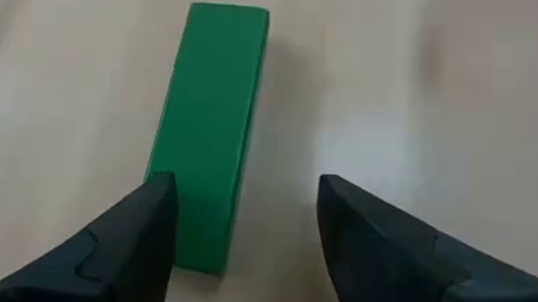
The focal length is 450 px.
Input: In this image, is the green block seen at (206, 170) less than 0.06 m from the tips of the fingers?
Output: Yes
